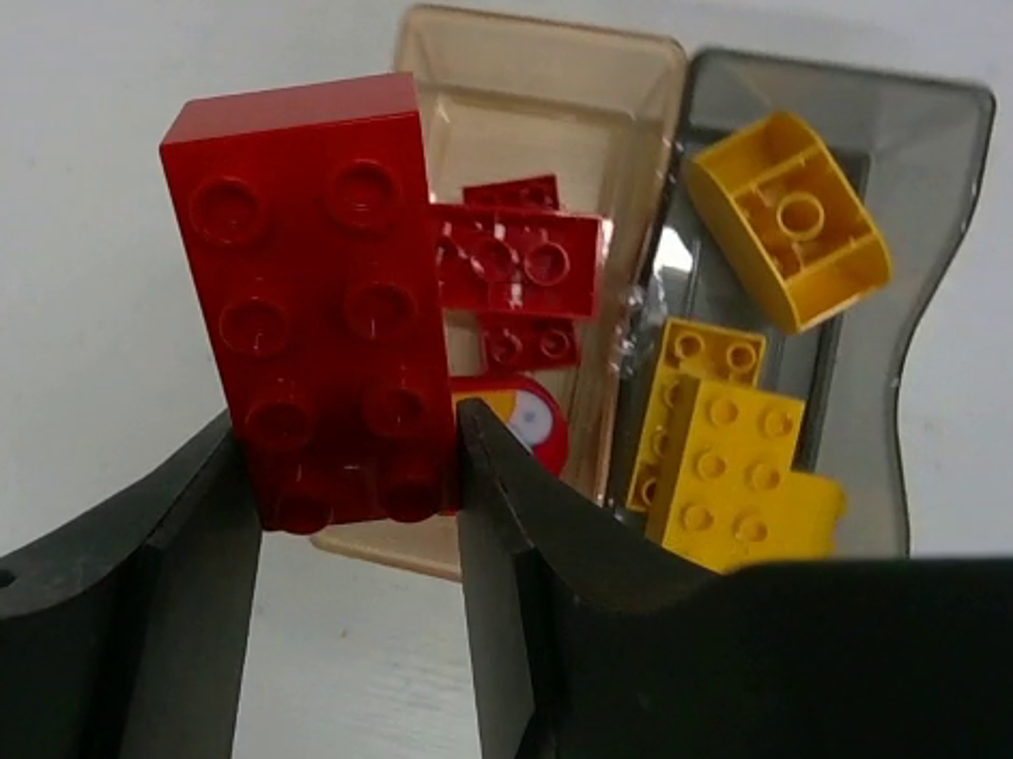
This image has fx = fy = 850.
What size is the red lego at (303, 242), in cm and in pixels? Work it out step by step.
Physical size ≈ 6.4 cm
Edge pixels: (283, 91), (342, 521)
Size in pixels = √((342 - 283)² + (521 - 91)²) = 434 px
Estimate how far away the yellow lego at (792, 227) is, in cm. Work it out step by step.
Physical size ≈ 6.1 cm
Edge pixels: (735, 134), (842, 308)
Size in pixels = √((842 - 735)² + (308 - 134)²) = 204 px
Distance from the camera = focal length · physical size / size in pixels = 850 · 6.1 / 204 = 25.4 cm
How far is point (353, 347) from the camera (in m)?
0.117
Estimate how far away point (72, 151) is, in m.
0.322
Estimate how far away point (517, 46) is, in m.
0.249
